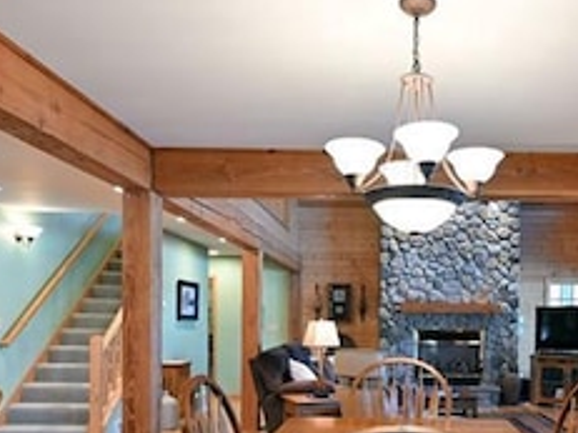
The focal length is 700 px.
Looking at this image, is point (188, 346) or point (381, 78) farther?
point (188, 346)

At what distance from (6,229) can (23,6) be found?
18.1 feet

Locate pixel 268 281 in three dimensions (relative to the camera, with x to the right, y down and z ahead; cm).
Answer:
(-26, 111, 1174)

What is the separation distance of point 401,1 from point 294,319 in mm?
9028

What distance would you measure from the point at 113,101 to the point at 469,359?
23.9ft

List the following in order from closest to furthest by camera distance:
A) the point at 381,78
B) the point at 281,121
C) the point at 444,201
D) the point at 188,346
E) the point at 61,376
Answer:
the point at 444,201 → the point at 381,78 → the point at 281,121 → the point at 61,376 → the point at 188,346

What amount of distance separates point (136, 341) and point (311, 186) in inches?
59.8

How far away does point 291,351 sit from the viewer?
7578 millimetres

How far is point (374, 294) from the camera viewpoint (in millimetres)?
10965

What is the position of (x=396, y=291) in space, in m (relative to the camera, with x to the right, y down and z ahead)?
(1.63, 1.13, 10.34)

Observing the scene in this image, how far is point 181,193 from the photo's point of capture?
4.97 m

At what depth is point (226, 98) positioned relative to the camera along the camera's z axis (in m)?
3.80

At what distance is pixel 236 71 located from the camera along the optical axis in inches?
134

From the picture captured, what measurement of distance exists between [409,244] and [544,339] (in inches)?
96.5

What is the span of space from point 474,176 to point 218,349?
30.1ft

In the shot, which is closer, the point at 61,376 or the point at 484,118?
the point at 484,118

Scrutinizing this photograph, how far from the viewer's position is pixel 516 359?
995cm

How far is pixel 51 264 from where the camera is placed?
861 cm

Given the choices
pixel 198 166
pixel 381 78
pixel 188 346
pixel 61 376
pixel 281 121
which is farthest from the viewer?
pixel 188 346

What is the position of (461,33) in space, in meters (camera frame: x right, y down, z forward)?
(0.69, -0.70, 2.80)

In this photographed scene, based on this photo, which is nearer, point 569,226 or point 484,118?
point 484,118

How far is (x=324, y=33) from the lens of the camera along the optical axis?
9.56ft

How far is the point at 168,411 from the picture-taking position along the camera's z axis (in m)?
8.33
